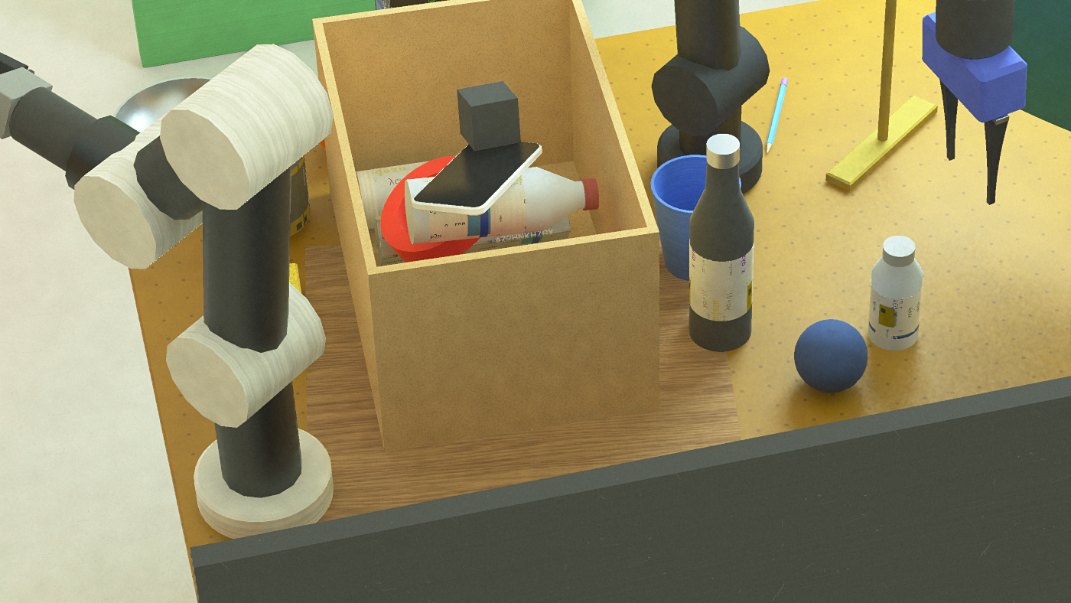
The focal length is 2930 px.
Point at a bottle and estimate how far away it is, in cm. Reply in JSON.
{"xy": [895, 295], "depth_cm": 273.8}
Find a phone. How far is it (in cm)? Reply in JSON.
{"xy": [476, 179], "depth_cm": 270.4}
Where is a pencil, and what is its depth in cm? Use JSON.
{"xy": [776, 114], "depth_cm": 304.3}
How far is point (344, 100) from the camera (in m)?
2.90
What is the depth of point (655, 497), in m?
2.13
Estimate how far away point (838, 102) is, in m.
3.07
